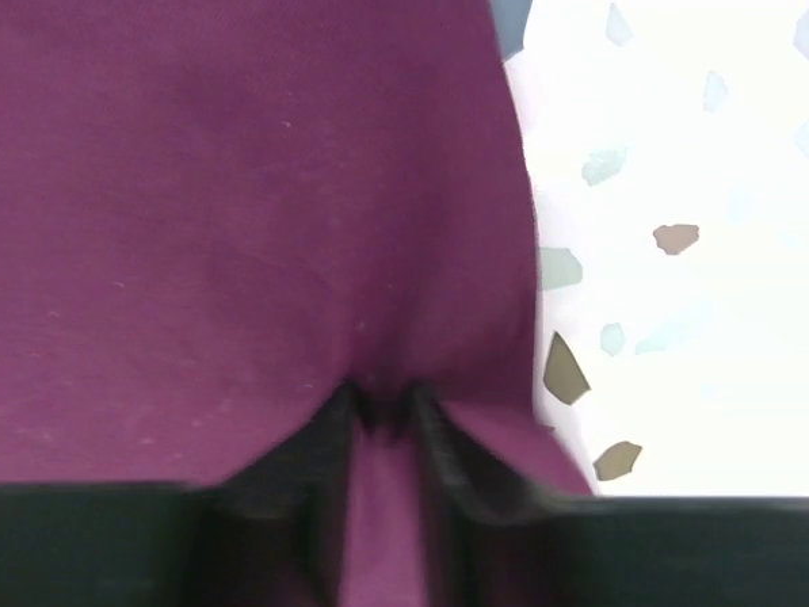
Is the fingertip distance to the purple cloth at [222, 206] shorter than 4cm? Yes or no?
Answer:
No.
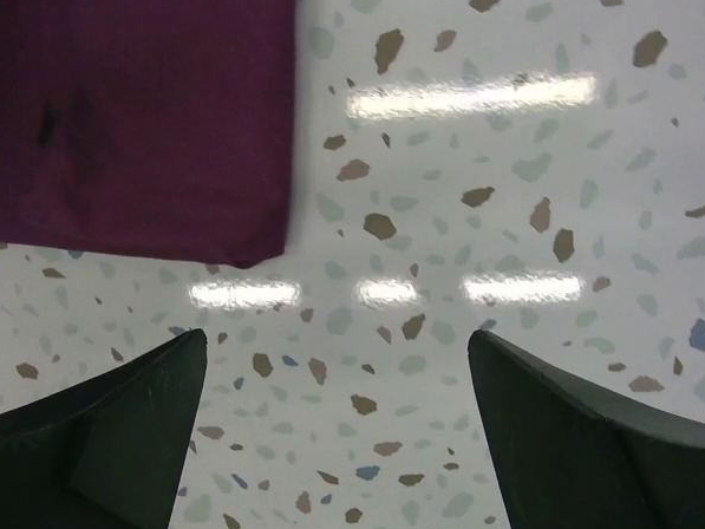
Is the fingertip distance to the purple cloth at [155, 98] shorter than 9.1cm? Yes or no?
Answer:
No.
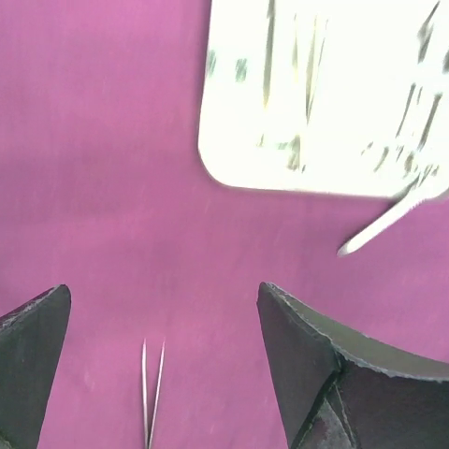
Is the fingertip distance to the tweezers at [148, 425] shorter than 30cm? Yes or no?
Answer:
Yes.
